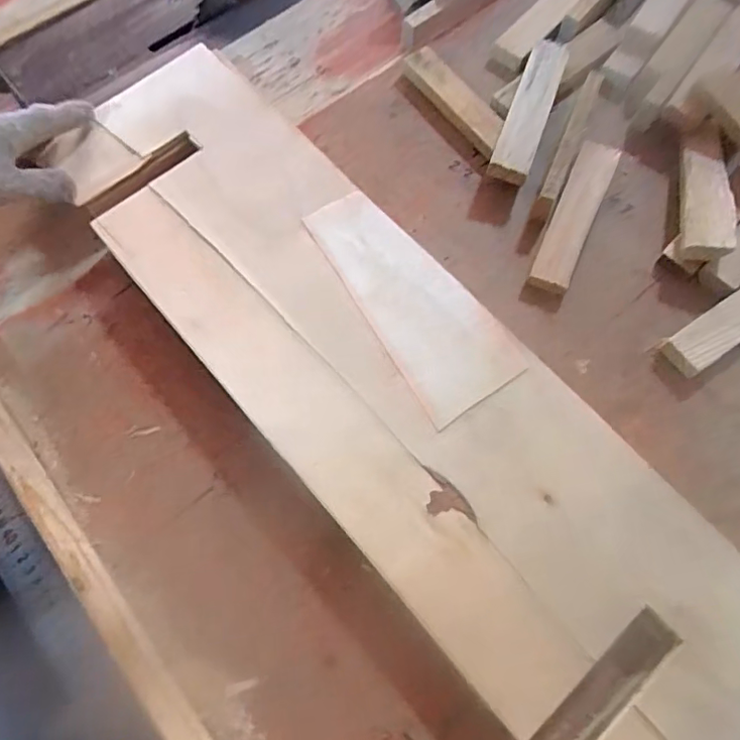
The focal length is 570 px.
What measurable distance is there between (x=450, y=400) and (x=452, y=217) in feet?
0.633

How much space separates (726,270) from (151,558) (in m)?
0.536

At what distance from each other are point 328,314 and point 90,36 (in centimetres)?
46.6

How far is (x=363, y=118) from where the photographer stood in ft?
1.880

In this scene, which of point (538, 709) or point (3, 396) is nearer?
point (538, 709)

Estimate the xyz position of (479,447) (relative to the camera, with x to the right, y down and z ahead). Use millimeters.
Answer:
(82, 58, 427)

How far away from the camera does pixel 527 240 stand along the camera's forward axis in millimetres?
526

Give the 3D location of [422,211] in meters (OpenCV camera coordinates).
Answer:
(0.050, -0.151, 0.541)

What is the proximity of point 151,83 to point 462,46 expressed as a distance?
320 mm

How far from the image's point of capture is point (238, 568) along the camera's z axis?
0.444 m

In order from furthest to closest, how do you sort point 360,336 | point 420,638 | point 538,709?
point 360,336, point 420,638, point 538,709

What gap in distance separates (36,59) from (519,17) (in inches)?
20.72

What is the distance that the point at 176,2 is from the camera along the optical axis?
0.666 m

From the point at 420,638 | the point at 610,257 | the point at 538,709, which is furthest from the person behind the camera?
the point at 610,257

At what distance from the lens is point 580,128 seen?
1.718 feet

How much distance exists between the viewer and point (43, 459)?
47.6cm

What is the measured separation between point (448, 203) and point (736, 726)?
1.484ft

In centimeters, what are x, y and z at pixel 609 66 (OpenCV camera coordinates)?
(23.9, -30.3, 56.7)

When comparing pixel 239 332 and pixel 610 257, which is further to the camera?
pixel 610 257

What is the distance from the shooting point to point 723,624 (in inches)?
14.96

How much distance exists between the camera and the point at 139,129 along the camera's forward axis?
0.542 meters

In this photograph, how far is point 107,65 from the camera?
633 millimetres

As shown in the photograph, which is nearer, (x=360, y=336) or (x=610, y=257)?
(x=360, y=336)
